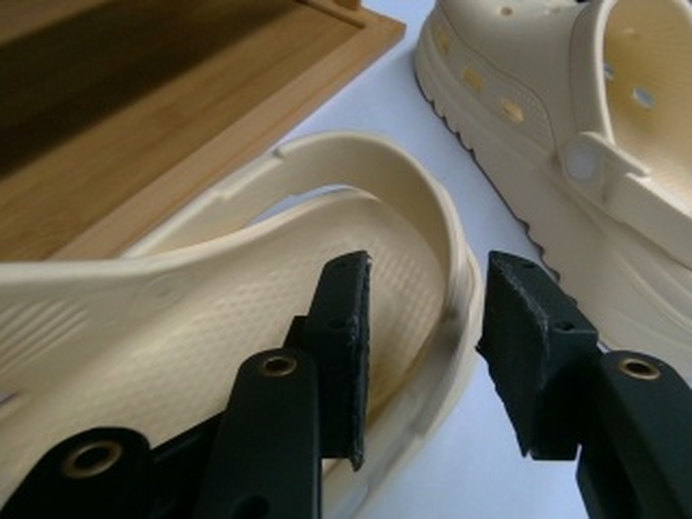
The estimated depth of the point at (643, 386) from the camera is 6cm.
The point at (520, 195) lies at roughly 23cm from the camera.
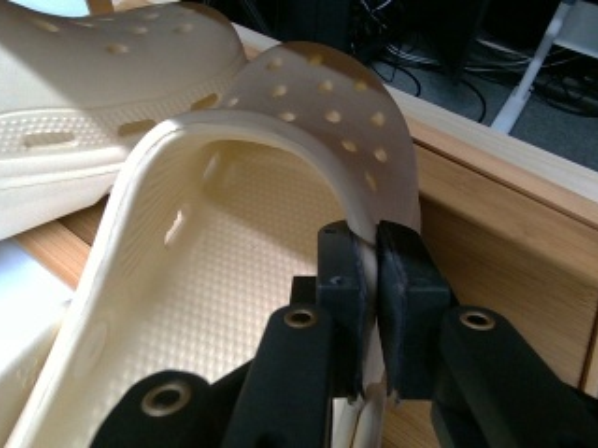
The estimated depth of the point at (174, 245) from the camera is 17cm.
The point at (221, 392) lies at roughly 6cm from the camera.
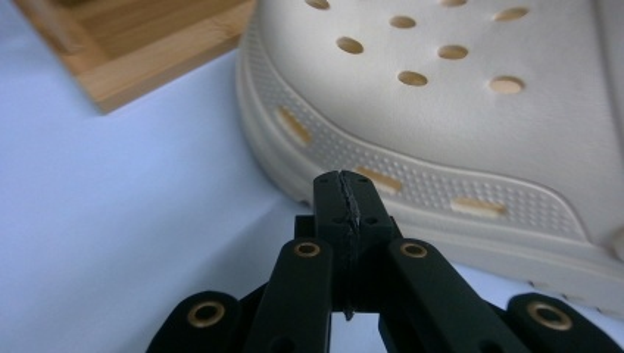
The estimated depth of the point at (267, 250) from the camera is 14cm.
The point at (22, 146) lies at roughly 15cm from the camera.
